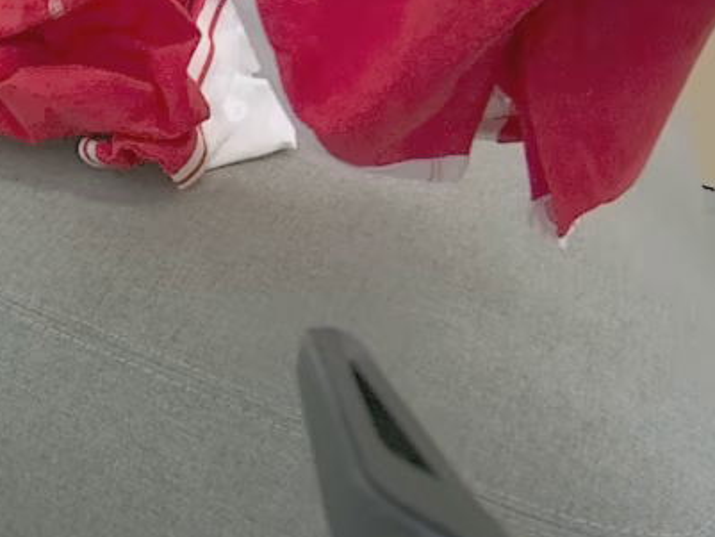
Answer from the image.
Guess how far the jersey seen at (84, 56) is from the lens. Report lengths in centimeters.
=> 39 cm
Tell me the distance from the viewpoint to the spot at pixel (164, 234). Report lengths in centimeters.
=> 40 cm
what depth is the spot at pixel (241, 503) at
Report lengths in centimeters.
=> 35 cm
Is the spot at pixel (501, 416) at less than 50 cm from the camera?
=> Yes
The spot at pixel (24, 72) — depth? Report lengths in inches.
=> 15 in
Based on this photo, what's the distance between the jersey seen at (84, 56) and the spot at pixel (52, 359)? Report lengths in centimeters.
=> 15 cm
